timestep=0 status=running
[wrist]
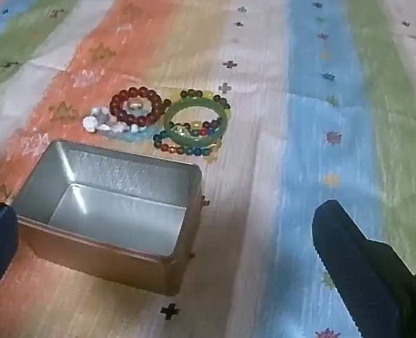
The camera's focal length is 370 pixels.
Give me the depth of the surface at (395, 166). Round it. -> Around 39 cm
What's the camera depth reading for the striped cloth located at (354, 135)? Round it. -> Around 42 cm
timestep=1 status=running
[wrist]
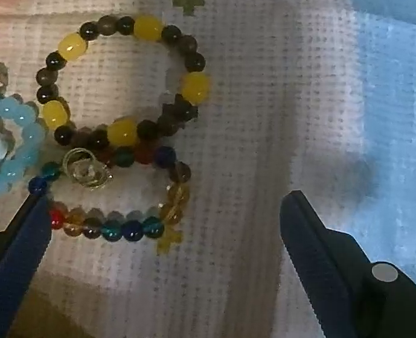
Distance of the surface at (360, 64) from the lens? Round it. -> Around 16 cm
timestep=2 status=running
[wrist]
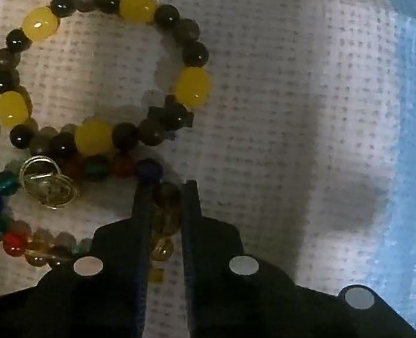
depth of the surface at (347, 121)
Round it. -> Around 13 cm
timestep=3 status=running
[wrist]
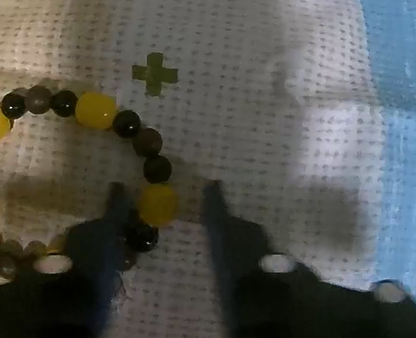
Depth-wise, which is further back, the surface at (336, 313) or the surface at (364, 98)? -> The surface at (364, 98)
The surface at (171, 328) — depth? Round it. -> Around 12 cm
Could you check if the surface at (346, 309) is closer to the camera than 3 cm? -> No
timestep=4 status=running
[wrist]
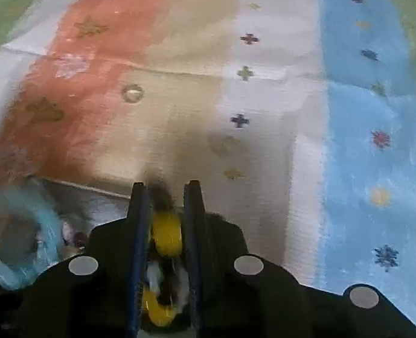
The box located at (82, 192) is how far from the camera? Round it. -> Around 23 cm
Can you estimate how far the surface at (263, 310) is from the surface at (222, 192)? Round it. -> Around 23 cm
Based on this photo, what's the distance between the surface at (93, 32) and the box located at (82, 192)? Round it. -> Around 25 cm
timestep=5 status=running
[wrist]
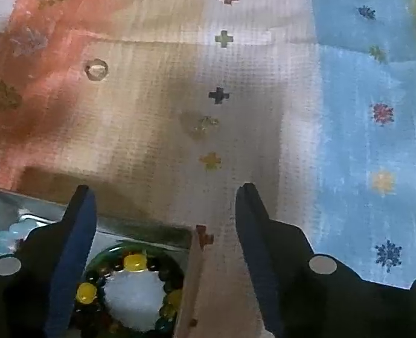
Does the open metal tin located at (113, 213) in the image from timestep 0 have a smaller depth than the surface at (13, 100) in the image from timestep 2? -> No
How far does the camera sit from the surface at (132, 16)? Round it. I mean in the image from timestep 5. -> Around 32 cm
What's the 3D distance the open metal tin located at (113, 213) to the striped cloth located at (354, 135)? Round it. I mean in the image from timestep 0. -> Around 29 cm
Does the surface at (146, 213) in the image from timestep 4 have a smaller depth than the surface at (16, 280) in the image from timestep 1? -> No
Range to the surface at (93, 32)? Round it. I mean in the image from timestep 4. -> Around 40 cm
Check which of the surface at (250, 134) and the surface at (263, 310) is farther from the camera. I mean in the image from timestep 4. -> The surface at (250, 134)
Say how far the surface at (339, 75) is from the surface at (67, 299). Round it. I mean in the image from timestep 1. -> Around 16 cm
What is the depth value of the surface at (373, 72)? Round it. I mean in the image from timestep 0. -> Around 50 cm
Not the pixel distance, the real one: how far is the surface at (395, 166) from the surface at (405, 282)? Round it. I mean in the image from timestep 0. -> Around 36 cm
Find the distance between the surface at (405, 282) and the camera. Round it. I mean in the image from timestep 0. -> Around 8 cm
